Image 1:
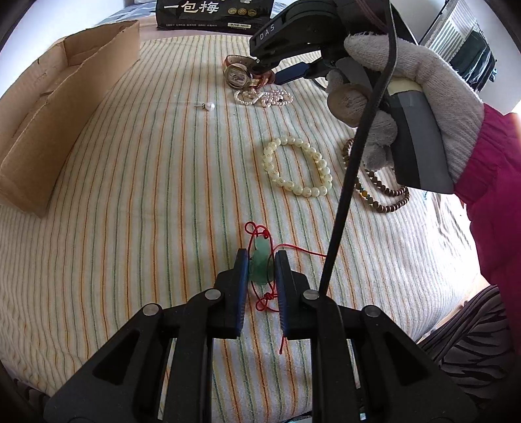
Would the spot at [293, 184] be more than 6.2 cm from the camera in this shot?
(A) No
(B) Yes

B

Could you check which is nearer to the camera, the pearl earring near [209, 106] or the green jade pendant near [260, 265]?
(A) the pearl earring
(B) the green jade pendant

B

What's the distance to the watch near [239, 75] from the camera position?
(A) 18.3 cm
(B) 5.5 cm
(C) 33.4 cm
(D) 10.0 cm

A

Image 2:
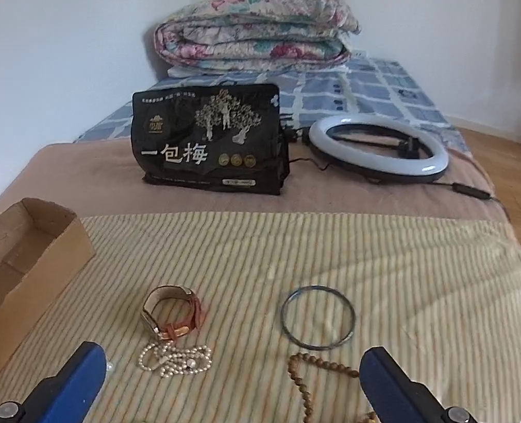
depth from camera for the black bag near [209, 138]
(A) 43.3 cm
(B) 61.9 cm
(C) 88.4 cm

A

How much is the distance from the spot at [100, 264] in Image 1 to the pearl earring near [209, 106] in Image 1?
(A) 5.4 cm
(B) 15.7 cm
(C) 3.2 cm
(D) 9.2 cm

B

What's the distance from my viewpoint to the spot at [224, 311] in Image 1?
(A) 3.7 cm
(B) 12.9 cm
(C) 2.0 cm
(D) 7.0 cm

D

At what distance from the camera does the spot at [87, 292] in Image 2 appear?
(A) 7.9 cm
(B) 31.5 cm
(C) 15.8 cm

B

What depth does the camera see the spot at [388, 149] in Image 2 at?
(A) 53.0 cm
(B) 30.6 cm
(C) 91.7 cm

A

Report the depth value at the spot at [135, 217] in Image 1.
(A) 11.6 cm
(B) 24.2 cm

A

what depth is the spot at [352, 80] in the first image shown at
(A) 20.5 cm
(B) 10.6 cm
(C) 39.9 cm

B

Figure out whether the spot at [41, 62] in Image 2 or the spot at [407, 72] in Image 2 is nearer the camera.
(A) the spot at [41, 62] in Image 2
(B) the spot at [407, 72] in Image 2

A

